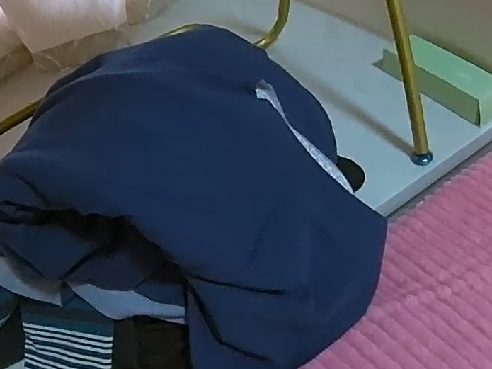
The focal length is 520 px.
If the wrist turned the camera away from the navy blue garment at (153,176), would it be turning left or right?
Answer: right
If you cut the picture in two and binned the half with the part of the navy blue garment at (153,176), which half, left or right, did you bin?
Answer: left
